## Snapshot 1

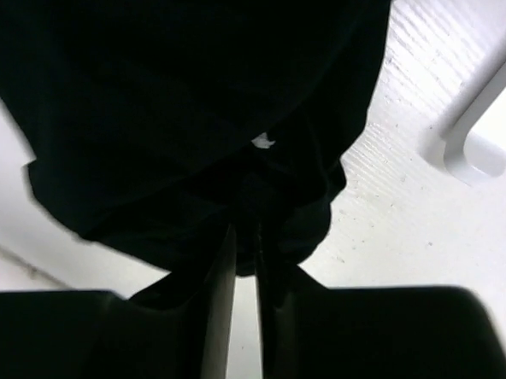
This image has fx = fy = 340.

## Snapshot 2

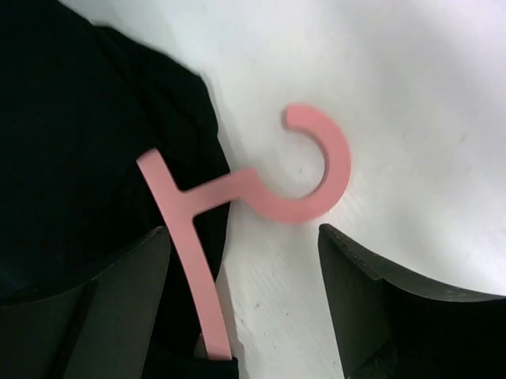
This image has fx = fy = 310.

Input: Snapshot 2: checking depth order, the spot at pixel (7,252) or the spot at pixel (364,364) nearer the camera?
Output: The spot at pixel (364,364)
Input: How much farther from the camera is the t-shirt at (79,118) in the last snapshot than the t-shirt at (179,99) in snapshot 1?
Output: 0.040 m
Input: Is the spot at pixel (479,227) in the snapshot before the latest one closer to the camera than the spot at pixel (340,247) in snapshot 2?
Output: No
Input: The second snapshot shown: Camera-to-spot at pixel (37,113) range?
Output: 0.196 m
